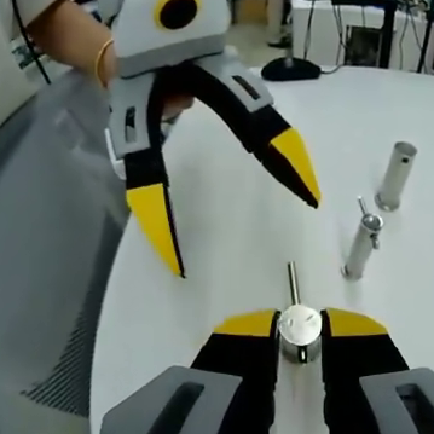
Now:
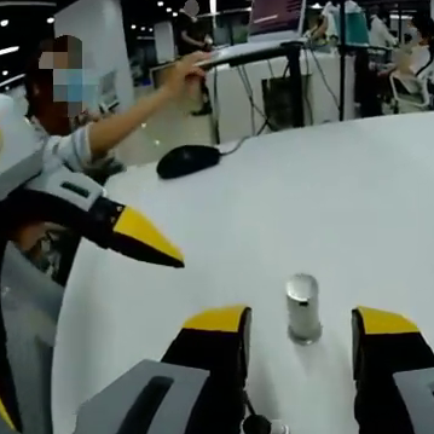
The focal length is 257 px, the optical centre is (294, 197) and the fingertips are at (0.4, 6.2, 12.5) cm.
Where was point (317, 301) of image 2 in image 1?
[411, 166]
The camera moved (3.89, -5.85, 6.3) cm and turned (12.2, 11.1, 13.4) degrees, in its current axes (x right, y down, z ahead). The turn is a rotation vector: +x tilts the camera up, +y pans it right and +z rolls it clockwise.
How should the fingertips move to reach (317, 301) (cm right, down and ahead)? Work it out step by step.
Match in image 1: (411, 166)
Lens distortion: too large to triangulate
Depth by eye: about 13.9 cm
Right of the camera: about 1.3 cm
Down from the camera: about 6.0 cm
Offset = (right, down, depth) - fingertips = (1.3, 6.0, 13.9) - (0.4, 6.2, 12.5) = (0.9, -0.2, 1.4) cm
Between the fingers? maybe
